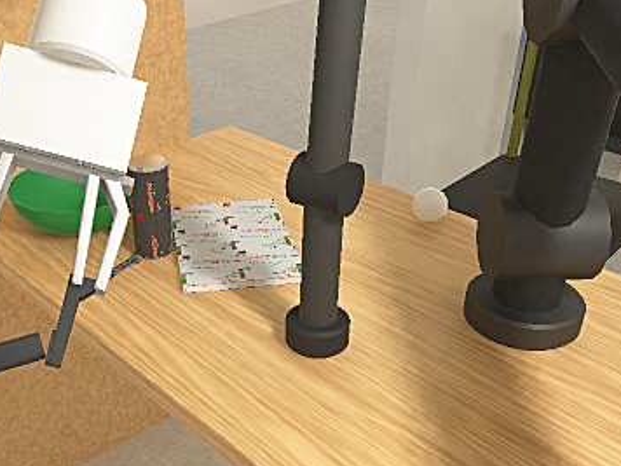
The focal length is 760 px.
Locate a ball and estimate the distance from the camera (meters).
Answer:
(429, 205), 1.101 meters

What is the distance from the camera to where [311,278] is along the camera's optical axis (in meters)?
0.798

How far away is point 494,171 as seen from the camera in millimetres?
2111

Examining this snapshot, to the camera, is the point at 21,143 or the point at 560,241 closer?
the point at 21,143

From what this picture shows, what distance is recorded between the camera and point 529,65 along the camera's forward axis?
6.845 ft

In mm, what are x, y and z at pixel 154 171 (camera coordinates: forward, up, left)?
(949, 78, 197)

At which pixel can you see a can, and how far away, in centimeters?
(150, 206), 96.8 centimeters

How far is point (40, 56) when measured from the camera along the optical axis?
1.570 ft

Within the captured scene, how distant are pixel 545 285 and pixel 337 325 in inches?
8.89

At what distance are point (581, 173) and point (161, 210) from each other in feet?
1.625

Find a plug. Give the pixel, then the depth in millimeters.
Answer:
(4, 356), 439 millimeters

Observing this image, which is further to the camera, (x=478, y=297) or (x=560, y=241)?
(x=478, y=297)

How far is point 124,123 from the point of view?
485 mm

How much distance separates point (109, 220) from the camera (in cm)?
102.7

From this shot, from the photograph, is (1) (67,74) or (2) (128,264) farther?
(2) (128,264)

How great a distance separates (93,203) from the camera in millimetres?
472

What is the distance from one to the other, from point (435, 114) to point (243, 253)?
1459mm

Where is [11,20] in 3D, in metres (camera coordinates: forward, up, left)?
(1.229, 0.351, 0.491)

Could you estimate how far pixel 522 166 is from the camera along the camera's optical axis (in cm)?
81.3

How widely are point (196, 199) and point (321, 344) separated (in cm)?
44.3

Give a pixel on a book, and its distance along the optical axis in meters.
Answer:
(232, 246), 1.025 meters
